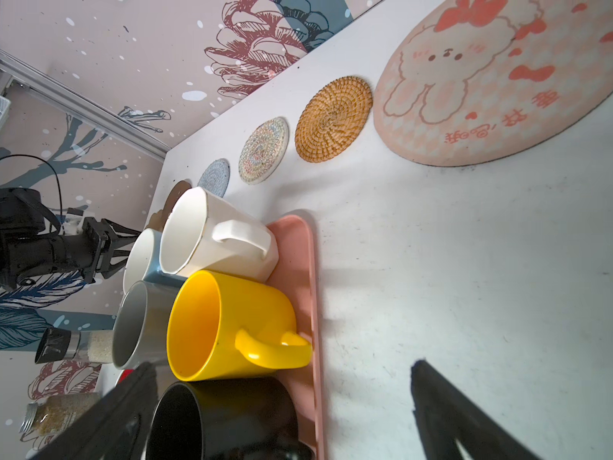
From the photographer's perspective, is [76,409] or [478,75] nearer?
[478,75]

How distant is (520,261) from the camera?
0.177 m

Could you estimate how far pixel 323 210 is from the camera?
11.41 inches

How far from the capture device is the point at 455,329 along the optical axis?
187 millimetres

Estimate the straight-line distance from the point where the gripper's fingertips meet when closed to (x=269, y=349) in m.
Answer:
0.090

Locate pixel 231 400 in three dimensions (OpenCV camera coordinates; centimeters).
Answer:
(-5.8, 12.2, 19.5)

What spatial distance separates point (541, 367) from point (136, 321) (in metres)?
0.345

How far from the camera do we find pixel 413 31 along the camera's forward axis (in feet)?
0.930

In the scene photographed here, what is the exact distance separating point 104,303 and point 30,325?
0.139 metres

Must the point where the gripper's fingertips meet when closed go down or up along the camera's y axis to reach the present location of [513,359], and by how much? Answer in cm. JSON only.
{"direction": "down", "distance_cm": 2.3}

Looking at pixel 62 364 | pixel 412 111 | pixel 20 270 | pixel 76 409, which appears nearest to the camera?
pixel 412 111

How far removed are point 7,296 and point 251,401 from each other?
0.664 meters

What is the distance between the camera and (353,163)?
283 mm

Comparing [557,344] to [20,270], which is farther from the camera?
[20,270]

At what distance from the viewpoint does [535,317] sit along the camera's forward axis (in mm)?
166

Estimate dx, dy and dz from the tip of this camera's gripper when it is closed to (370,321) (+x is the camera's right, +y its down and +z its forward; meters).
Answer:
(0.062, 0.022, 0.128)

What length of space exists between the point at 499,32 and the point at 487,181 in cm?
12.6

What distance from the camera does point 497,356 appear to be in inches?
6.71

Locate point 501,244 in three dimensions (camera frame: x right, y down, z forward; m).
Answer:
(0.129, 0.009, 0.186)

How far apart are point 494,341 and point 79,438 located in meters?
0.207

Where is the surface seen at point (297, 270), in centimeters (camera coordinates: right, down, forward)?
(-1.2, 4.1, 28.1)

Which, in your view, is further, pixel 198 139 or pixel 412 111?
pixel 198 139

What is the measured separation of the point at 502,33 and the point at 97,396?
2.692 ft

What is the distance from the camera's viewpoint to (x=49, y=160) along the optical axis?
563 mm

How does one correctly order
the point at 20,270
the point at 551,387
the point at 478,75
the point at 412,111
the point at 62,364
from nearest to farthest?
the point at 551,387 < the point at 478,75 < the point at 412,111 < the point at 20,270 < the point at 62,364

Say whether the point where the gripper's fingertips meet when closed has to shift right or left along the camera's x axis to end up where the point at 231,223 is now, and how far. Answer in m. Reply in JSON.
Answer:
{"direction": "left", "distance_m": 0.051}

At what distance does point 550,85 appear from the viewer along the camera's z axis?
19.4 centimetres
